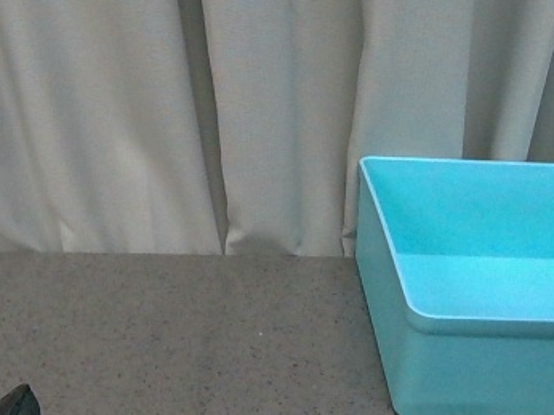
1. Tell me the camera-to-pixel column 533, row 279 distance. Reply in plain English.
It's 63.3 cm away.
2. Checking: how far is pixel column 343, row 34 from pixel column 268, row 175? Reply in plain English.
Somewhere around 13.6 cm.
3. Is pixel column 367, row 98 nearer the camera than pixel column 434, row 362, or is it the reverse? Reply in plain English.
Pixel column 434, row 362, I think.
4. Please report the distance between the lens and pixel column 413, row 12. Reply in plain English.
Depth: 53.6 cm.
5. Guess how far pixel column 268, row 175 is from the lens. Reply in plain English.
58.8 cm from the camera.
